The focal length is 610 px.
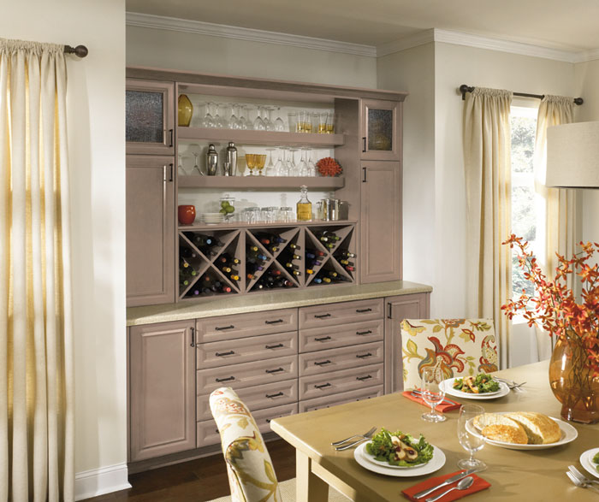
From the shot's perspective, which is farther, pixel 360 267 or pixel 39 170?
pixel 360 267

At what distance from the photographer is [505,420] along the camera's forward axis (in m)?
1.97

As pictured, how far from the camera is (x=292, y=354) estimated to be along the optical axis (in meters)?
3.87

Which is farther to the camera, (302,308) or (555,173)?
(302,308)

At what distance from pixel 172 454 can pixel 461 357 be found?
5.82 ft

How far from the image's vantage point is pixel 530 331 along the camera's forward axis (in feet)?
16.5

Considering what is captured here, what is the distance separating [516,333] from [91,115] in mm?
3618

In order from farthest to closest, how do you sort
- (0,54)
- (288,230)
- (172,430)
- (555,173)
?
(288,230) → (172,430) → (0,54) → (555,173)

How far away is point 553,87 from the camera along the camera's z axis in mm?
4938

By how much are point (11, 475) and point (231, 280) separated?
1.66m

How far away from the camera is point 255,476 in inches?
57.1

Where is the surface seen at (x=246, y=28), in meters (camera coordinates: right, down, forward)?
(-0.36, -1.51, 4.15)

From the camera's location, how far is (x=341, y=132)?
177 inches

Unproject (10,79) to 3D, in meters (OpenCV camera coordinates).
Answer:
(-1.30, -0.77, 2.76)

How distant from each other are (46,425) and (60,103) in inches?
59.3

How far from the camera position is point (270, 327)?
148 inches

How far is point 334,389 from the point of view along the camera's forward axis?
4.05m

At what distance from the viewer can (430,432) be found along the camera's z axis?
2016 millimetres

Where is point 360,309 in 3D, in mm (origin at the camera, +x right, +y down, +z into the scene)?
(409, 389, 4105)

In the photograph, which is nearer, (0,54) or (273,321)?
(0,54)

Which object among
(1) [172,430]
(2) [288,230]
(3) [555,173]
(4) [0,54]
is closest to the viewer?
(3) [555,173]

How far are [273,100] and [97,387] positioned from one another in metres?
2.28

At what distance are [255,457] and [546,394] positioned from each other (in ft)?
4.62
